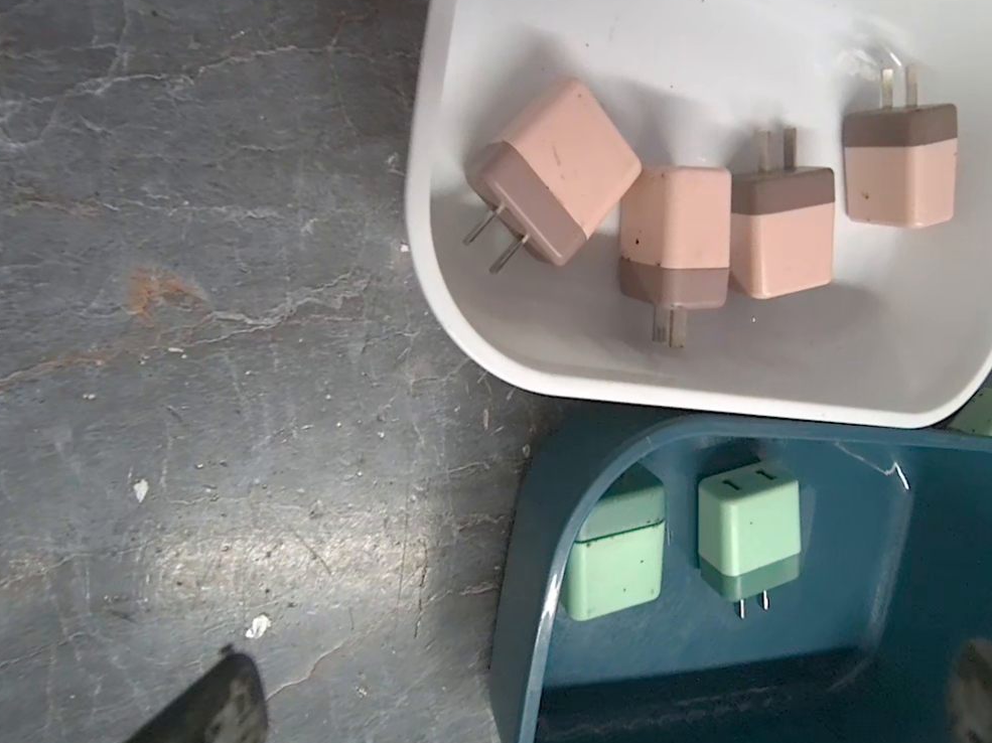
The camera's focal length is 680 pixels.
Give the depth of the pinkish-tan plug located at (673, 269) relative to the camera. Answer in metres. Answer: 0.235 m
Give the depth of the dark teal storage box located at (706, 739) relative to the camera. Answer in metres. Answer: 0.308 m
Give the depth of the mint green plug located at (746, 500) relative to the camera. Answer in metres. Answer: 0.286 m
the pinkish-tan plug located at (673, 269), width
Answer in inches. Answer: 1.6 in
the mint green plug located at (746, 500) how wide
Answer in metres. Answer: 0.048 m
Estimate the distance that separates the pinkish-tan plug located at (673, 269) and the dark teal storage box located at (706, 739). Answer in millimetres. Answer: 209 mm
